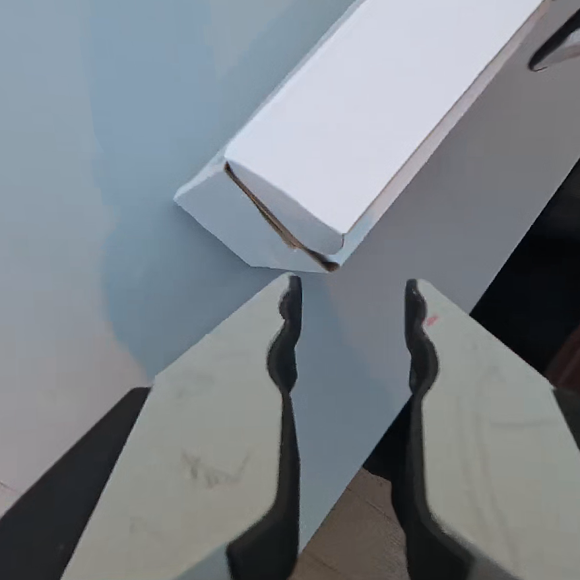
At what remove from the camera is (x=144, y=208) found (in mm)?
272

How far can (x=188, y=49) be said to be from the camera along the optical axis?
0.274 m

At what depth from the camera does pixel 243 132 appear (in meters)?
0.171

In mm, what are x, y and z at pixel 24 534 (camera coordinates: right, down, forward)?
(-34, 32, 72)

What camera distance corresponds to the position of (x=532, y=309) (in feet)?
1.455

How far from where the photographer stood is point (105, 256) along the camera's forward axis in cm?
26.7

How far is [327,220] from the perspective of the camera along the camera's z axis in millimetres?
161

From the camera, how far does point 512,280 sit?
47.4 cm

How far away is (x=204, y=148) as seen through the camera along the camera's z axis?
0.917 feet

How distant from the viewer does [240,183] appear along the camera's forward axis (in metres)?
0.181

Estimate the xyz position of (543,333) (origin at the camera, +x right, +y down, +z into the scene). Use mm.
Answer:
(217, 38, 425)
